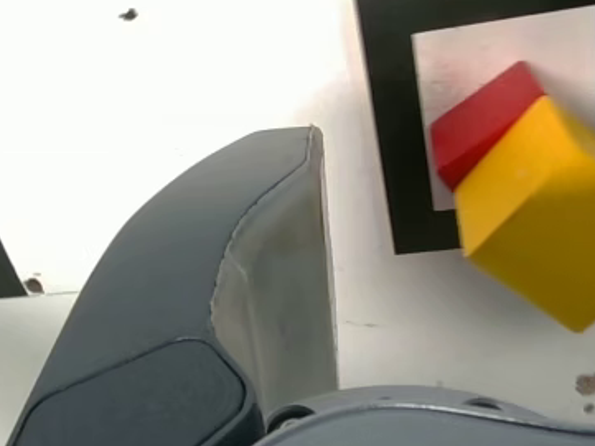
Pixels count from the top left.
1. Give me the range from the camera to the yellow cube seen at (571, 211). In centimetres, please. No need to be exact. Say it as you would aloud.
Sixteen centimetres.
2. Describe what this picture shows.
A grey gripper finger reaches over a white surface, next to a yellow cube and a red block at a black square outline.
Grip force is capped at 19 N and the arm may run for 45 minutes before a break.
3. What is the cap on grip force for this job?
19 N
4. Estimate the distance that separates the yellow cube seen at (571, 211) and the red cube seen at (485, 120). In centimetres, please. No need to be exact. Say it as you would aloud.
Five centimetres.
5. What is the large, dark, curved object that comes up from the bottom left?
It is a finger of the gripper.
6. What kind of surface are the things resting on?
A white, slightly marked surface
